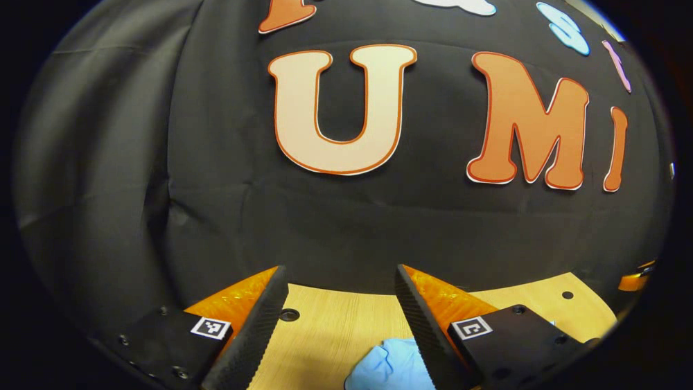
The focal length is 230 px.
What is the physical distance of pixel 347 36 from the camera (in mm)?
394

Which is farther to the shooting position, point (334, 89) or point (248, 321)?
point (334, 89)

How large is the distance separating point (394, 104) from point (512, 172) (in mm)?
291

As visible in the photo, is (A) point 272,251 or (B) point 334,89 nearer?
(B) point 334,89

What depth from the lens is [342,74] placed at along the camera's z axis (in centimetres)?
41.5

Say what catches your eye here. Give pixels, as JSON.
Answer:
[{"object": "shirt", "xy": [391, 378]}]

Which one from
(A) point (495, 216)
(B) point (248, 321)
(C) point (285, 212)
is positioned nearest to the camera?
(B) point (248, 321)

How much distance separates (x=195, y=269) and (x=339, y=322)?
0.422 metres

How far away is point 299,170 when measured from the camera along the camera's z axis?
0.485m

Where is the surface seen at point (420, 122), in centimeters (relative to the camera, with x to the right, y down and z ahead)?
(14.4, -15.8, 39.0)

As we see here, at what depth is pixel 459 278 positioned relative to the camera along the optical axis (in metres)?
0.470

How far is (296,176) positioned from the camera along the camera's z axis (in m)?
0.489

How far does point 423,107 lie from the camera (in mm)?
381

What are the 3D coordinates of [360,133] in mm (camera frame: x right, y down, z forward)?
(29, -140, 429)

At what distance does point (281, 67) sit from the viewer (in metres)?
0.448

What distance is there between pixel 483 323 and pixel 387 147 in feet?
1.272

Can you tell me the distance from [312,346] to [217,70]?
81.5 centimetres

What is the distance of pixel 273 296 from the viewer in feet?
0.385
